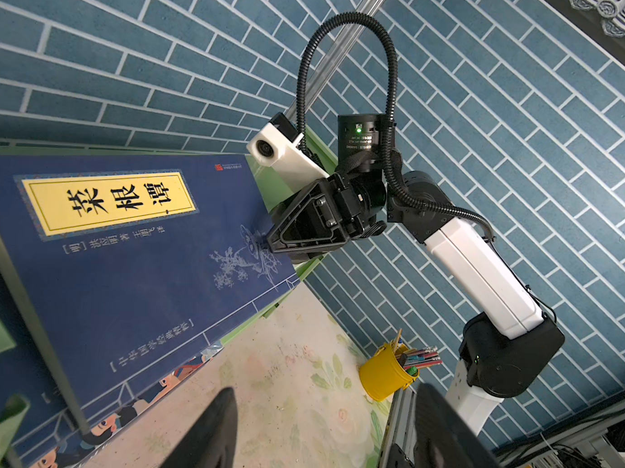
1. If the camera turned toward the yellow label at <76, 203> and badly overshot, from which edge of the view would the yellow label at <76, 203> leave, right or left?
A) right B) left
A
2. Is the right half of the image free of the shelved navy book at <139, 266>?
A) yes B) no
A
